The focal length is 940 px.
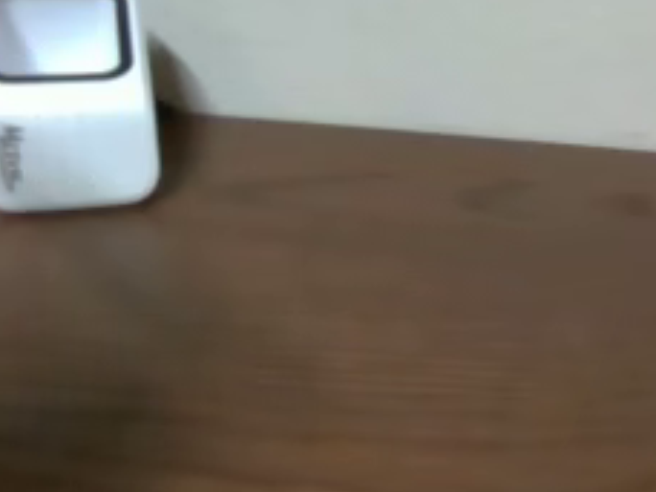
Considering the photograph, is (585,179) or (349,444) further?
(585,179)

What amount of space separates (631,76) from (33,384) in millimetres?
379

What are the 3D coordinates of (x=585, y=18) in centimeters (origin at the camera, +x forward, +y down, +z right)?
(54.8, -13.7, 15.5)

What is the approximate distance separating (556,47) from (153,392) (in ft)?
1.07

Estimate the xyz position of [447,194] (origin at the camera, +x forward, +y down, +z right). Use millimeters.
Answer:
(531, -29, 69)

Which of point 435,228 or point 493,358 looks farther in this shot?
point 435,228

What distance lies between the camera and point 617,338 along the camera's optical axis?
1.330 feet

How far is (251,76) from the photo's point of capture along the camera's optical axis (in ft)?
2.00

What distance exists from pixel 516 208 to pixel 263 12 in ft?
0.65

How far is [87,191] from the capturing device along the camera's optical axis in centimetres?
50.5

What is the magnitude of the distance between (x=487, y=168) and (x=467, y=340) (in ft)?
0.59

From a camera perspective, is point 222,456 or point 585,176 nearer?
point 222,456

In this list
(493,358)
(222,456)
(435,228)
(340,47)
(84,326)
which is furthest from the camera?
(340,47)

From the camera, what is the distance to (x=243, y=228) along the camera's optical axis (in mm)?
499

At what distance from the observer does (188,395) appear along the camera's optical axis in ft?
1.25

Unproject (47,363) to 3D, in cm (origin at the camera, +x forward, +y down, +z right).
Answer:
(40.2, 4.8, -10.8)

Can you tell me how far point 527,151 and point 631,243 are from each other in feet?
0.41

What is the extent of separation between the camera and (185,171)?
0.56 metres

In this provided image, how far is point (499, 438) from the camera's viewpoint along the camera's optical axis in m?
0.35

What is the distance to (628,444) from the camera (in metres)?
0.34

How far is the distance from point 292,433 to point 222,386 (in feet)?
0.13

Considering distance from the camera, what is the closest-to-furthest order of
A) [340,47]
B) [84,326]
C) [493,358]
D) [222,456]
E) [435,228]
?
[222,456] < [493,358] < [84,326] < [435,228] < [340,47]

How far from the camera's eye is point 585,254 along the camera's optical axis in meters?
0.47
